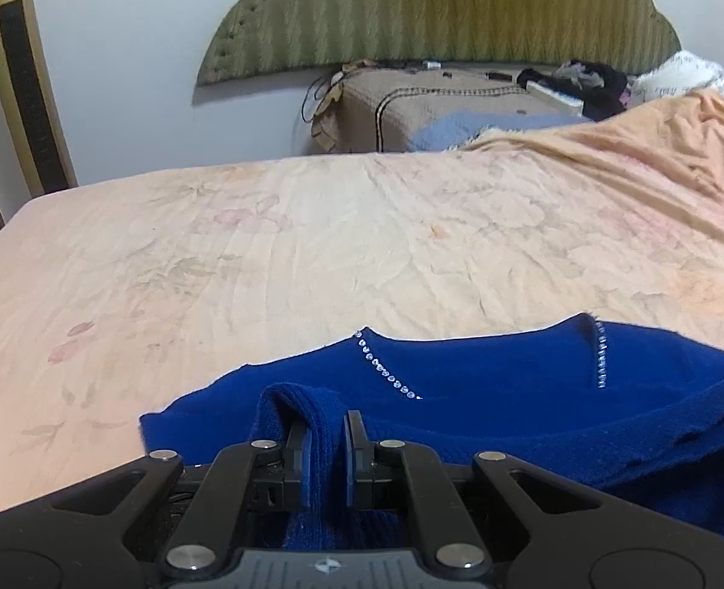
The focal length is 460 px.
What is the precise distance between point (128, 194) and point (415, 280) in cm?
39.7

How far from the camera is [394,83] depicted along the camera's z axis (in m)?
1.03

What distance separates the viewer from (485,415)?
28.3cm

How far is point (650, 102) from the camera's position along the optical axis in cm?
67.1

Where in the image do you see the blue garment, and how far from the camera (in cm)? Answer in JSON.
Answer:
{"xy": [504, 393], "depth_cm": 29.8}

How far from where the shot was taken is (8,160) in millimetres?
1028

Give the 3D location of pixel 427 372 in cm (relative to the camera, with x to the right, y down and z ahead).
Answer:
(4.6, 5.3, 31.4)

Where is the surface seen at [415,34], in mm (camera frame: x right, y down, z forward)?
(173, -780, 1224)

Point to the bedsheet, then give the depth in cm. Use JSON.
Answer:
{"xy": [331, 234], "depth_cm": 45.3}

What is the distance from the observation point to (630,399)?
0.28m

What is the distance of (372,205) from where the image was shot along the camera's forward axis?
0.50 m

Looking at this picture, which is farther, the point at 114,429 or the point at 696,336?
the point at 696,336

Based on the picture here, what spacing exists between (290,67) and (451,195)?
89.0cm

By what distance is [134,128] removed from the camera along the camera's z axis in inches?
44.92

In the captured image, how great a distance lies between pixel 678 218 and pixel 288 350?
50.9cm

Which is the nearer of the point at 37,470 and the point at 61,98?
the point at 37,470

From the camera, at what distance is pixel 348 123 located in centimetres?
115.6

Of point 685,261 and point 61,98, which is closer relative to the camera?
point 685,261

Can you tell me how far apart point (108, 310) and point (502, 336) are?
0.33 m
